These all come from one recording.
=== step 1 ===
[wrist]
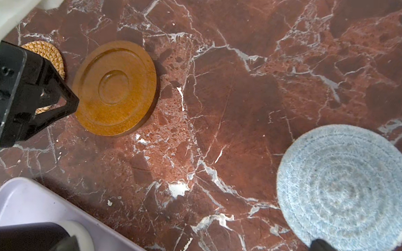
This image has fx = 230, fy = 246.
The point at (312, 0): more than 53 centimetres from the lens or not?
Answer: No.
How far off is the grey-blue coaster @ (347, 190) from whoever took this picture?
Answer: 20.7 centimetres.
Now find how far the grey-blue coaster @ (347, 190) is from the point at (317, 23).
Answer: 15.6 centimetres.
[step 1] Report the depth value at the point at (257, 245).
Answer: 21.8 centimetres.
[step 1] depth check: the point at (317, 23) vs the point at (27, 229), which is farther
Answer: The point at (317, 23).
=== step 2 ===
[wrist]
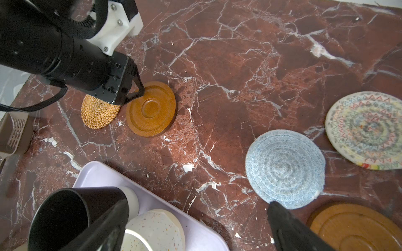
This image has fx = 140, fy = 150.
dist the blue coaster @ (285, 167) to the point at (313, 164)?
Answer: 3.7 centimetres.
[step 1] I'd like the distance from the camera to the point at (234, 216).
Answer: 22.5 centimetres.
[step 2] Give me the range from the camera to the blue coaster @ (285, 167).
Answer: 21.0 centimetres.
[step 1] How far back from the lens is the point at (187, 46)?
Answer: 26.6 centimetres.
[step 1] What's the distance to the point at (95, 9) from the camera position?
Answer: 30.3 centimetres.
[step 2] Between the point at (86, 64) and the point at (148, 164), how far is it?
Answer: 17.3 centimetres.
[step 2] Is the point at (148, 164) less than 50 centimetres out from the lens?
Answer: Yes.
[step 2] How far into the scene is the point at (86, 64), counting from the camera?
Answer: 16.5 centimetres.
